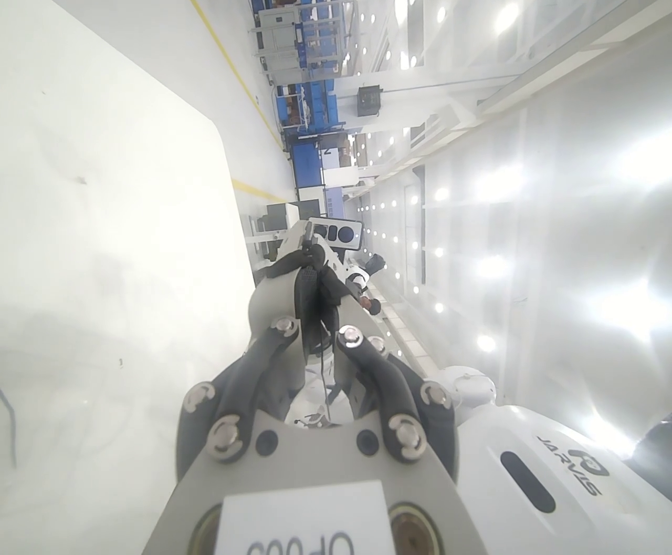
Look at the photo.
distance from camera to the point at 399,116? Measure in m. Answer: About 4.697m.
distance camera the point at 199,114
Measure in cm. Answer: About 53.1cm.
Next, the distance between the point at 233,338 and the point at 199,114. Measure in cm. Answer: About 52.7cm.
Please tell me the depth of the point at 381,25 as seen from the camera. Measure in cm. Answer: About 444.6cm.
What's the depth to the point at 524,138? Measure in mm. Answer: About 3413mm.
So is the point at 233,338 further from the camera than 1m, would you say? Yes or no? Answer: No.
